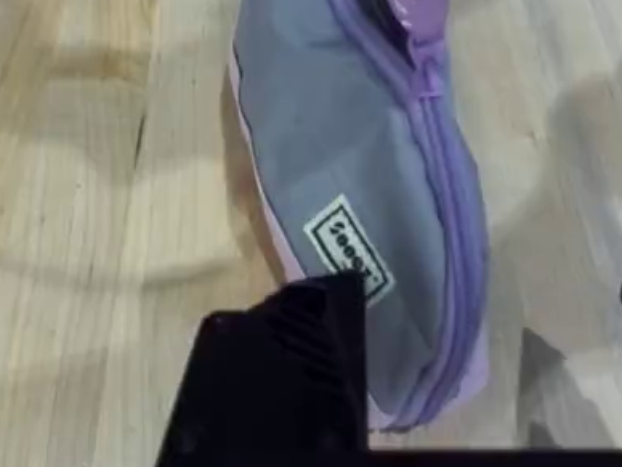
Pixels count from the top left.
The photo places the surface at x=435, y=225 at a depth of 18.1 cm.
The photo places the surface at x=202, y=109 at a depth of 30.0 cm.
Measured from the camera, the surface at x=520, y=56 is 35.5 cm away.
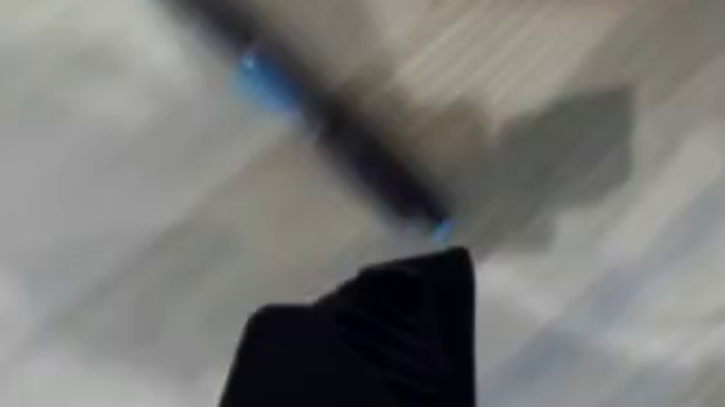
The photo places the surface at x=591, y=87 at a depth of 30.2 cm.
The photo places the surface at x=188, y=310 at a depth of 28.9 cm.
Measured from the camera, the surface at x=131, y=63 is 25.9 cm away.
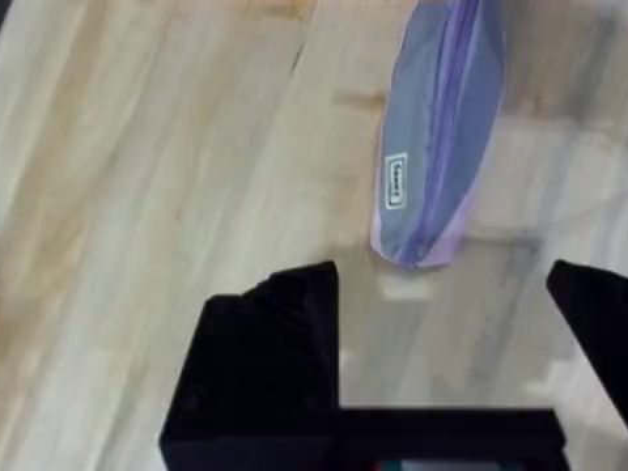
The photo places the surface at x=145, y=397 at a depth of 43.4 cm.
The photo places the surface at x=499, y=403 at a depth of 36.8 cm.
Measured from the camera, the surface at x=547, y=292 is 36.6 cm away.
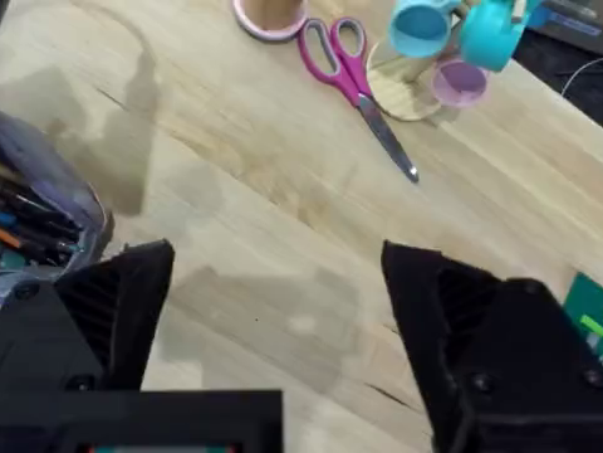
The photo places the surface at x=142, y=24 at a depth of 44.7 cm.
The photo places the surface at x=246, y=351 at a depth of 44.2 cm.
Measured from the camera, the surface at x=259, y=332 is 44.7 cm away.
